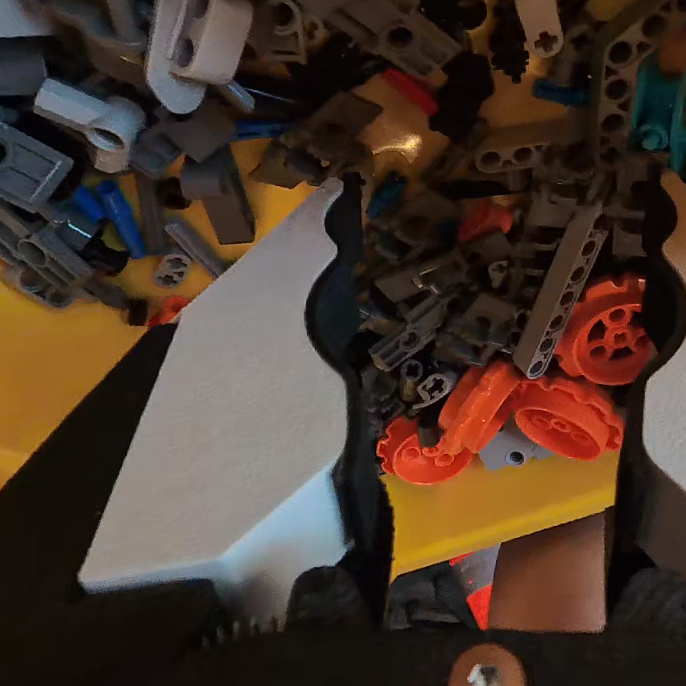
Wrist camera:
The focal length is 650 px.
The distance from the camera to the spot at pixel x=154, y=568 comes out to 7.3 cm.
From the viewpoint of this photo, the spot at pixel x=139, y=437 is 8.6 cm away.
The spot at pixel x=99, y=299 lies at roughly 19.1 cm from the camera.
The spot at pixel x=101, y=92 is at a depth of 12.7 cm.
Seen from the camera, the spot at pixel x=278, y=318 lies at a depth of 9.8 cm.
